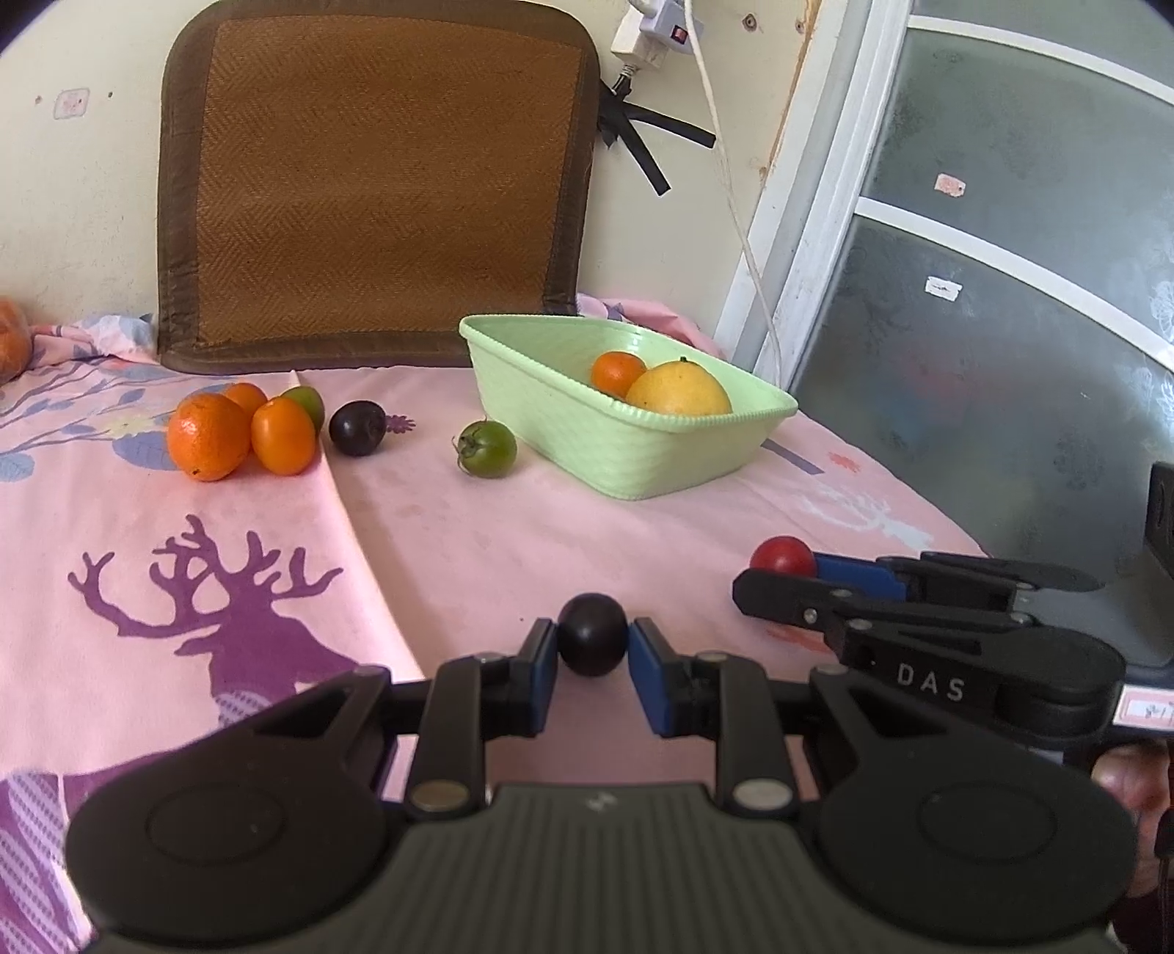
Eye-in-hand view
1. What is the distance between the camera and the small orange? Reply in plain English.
The estimated depth of the small orange from the camera is 15.3 inches.
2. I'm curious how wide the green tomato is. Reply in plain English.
The green tomato is approximately 1.2 inches in width.
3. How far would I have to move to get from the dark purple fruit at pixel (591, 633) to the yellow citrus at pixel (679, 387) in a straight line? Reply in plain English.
The Euclidean distance from the dark purple fruit to the yellow citrus measures 7.2 inches.
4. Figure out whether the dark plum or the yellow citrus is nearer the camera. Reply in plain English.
Looking at the yellow citrus and the dark plum, what sits nearer the lens is the dark plum.
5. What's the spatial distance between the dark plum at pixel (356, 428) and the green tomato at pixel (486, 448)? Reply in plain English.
Taking depth into account, the dark plum and the green tomato are 2.6 inches apart.
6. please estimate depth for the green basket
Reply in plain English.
By my estimate, the green basket is 10.2 inches from the camera.
